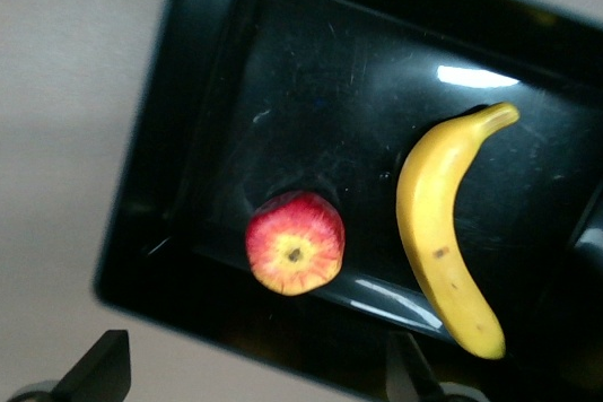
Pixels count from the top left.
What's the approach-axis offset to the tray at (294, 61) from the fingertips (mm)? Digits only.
175

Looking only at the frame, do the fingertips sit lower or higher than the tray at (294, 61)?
Lower.

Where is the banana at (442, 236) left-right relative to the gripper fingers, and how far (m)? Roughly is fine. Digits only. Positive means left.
-0.12

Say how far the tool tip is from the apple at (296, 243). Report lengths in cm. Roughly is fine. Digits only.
13

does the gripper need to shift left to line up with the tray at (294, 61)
No.

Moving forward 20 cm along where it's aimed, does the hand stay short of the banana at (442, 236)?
No.

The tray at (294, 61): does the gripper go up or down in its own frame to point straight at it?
up

